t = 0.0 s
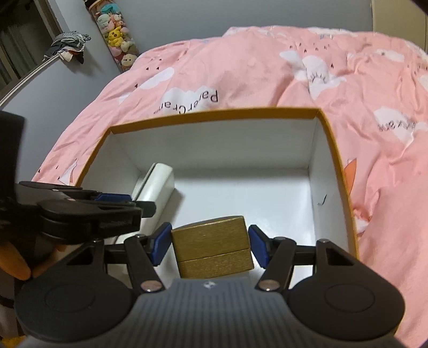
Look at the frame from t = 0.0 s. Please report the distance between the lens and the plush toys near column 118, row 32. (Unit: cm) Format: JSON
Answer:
{"answer_cm": 137.5}
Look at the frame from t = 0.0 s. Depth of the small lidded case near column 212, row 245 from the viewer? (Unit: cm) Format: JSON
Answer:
{"answer_cm": 12.6}
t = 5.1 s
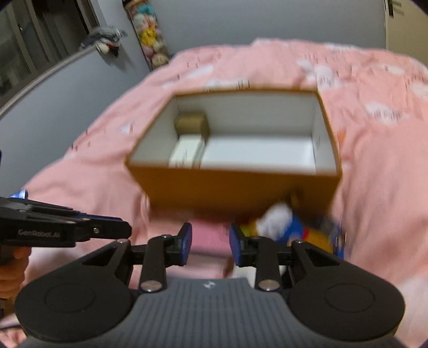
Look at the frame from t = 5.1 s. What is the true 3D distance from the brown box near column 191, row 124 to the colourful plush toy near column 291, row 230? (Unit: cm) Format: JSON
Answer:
{"answer_cm": 29.0}
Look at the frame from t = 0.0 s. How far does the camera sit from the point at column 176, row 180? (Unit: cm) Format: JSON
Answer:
{"answer_cm": 32.8}
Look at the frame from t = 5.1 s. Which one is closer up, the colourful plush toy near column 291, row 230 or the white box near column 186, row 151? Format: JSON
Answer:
{"answer": "colourful plush toy"}
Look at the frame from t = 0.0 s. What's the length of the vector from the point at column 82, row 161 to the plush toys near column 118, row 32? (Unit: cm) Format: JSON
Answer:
{"answer_cm": 182.7}
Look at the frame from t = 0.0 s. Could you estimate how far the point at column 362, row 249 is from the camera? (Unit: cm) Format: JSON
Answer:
{"answer_cm": 15.6}
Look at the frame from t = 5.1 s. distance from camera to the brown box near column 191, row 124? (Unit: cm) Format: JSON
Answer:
{"answer_cm": 40.5}
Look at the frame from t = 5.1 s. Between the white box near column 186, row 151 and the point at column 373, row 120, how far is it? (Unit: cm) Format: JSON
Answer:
{"answer_cm": 45.8}
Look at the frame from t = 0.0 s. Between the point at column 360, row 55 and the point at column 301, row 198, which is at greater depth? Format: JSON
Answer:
{"answer": "point at column 360, row 55"}
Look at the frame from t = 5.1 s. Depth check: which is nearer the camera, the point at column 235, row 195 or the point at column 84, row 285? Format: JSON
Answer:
{"answer": "point at column 84, row 285"}
